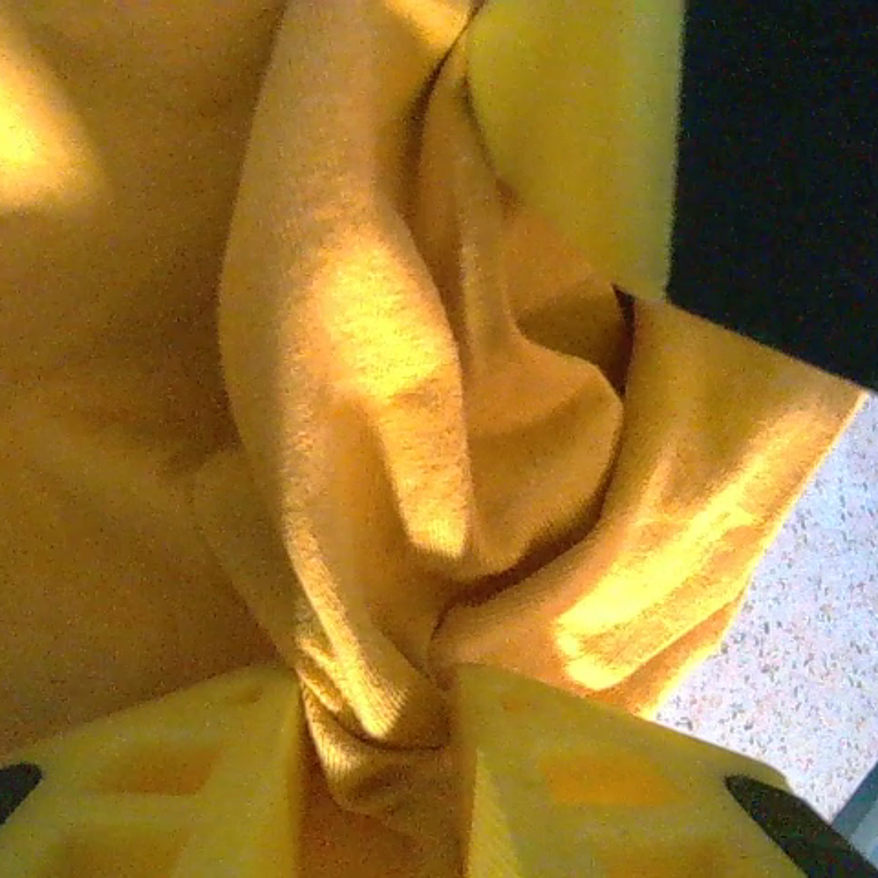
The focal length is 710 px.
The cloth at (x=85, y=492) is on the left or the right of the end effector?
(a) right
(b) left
b
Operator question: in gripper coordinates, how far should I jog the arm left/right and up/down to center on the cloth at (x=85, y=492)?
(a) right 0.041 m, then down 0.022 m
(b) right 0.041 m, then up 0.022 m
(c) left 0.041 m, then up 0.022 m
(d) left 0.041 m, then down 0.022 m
c
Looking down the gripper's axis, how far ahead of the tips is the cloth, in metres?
0.015 m.
